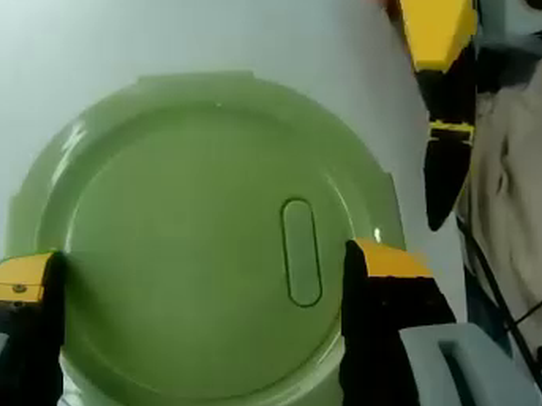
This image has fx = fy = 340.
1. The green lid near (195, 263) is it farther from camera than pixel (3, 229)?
No.
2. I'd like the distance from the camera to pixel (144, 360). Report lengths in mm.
110 mm.
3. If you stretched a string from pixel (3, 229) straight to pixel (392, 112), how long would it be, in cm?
28.6 cm.
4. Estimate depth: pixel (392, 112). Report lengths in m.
0.237 m.
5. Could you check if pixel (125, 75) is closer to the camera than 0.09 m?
No.
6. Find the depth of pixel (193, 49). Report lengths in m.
0.221 m.
